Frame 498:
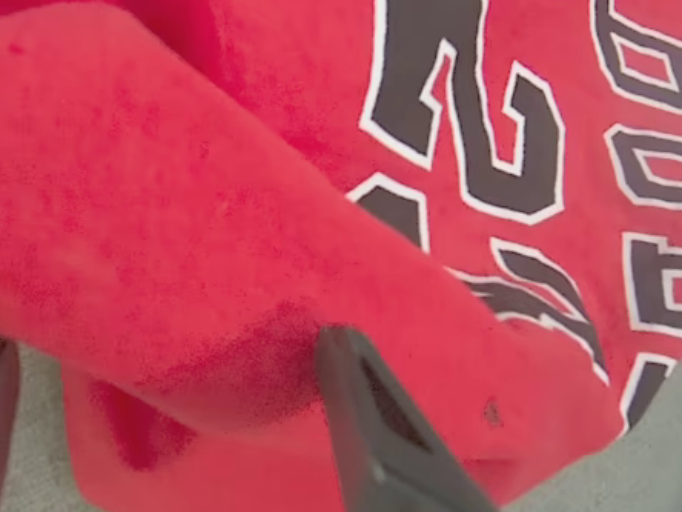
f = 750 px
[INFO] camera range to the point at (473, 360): 129 mm
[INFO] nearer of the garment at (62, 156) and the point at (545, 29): The garment at (62, 156)
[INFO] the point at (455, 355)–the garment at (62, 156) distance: 70 mm
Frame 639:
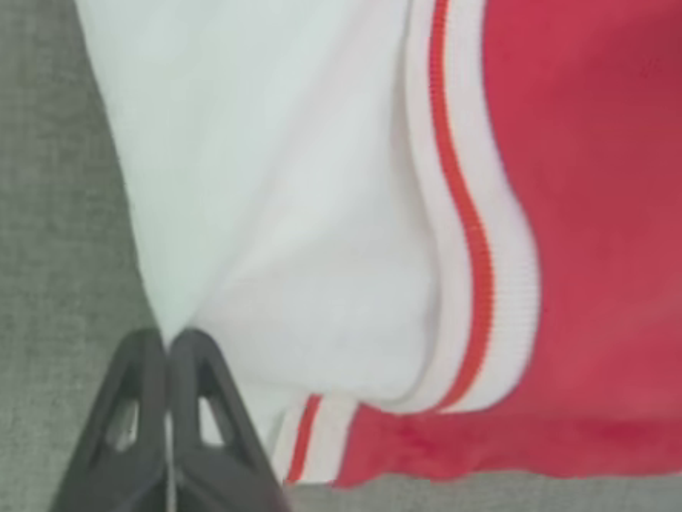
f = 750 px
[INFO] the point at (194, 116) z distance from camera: 112 mm
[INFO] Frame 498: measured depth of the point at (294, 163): 114 mm
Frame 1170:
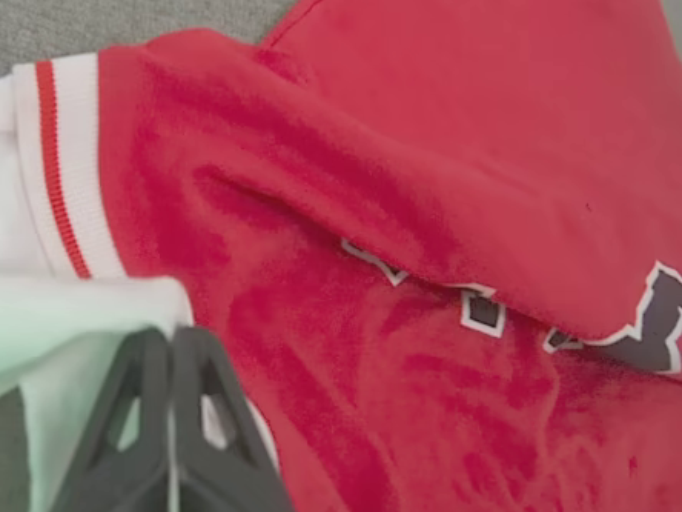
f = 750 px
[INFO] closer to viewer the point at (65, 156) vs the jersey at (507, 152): The point at (65, 156)
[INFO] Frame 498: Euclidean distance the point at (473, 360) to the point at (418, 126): 64 mm
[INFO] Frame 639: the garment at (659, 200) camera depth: 148 mm
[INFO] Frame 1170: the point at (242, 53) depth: 173 mm
